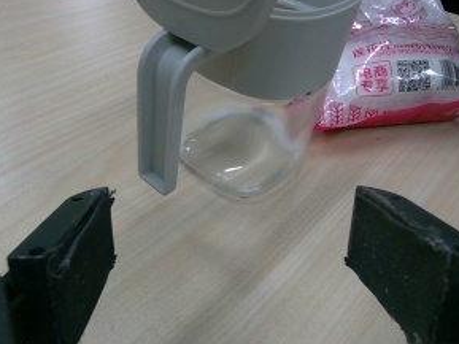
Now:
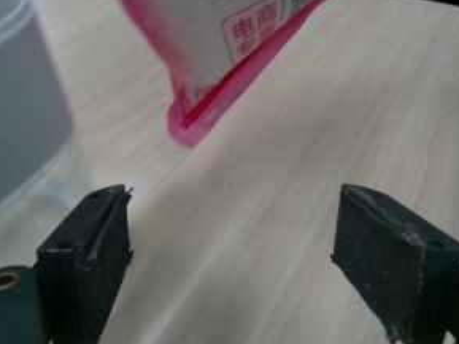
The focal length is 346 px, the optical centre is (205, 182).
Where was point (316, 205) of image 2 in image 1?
[442, 165]
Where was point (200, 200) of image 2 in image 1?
[357, 147]
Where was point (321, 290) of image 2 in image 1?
[450, 213]
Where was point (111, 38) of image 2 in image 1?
hidden
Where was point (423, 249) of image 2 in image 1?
on the gripper
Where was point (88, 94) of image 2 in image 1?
hidden
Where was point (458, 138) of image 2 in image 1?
out of view
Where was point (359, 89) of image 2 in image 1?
out of view
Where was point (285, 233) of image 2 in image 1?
[420, 177]
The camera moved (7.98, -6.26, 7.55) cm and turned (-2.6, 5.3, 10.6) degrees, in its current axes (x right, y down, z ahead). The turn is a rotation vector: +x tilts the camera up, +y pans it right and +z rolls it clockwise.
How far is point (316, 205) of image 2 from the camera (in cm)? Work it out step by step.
Same point in image 1: (442, 165)
Lens distortion: small
Corrected for the turn = (442, 165) rotated by (2.6, -5.3, -10.6) degrees = (391, 112)
Shift in y = 112 - 205 = -93 px
Pixels from centre = 112 - 182 = -70 px
Depth = (focal length × move down - pixels from centre × move ahead) / shift = (346 × (-6.26) - (-70) × 7.55) / (-93) = (-2165.96 - (-528.5)) / (-93) = -1637.46 / (-93) = 17.6 cm
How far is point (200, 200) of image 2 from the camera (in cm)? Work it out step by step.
Same point in image 1: (357, 147)
Lens distortion: small
Corrected for the turn = (357, 147) rotated by (2.6, -5.3, -10.6) degrees = (311, 109)
Shift in x = 311 - 200 = 111 px
Pixels from centre = 311 - 205 = 106 px
Depth = (focal length × move right - pixels from centre × move ahead) / shift = (346 × 7.98 - 106 × 7.55) / 111 = (2761.08 - 800.3) / 111 = 1960.78 / 111 = 17.7 cm
